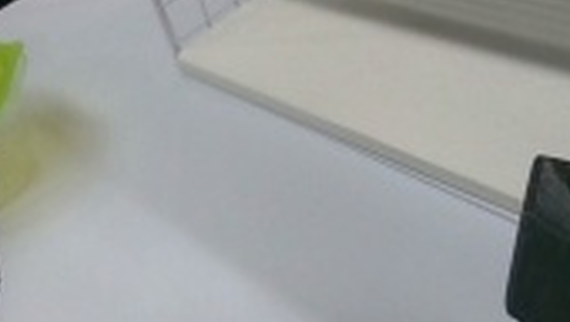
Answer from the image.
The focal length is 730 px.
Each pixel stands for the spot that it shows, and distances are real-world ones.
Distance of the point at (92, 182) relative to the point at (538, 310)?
13 inches
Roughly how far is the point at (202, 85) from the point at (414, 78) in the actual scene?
5 inches
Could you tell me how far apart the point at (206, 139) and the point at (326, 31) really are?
4 inches
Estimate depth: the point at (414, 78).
15 inches
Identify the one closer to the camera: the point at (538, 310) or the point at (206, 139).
the point at (538, 310)
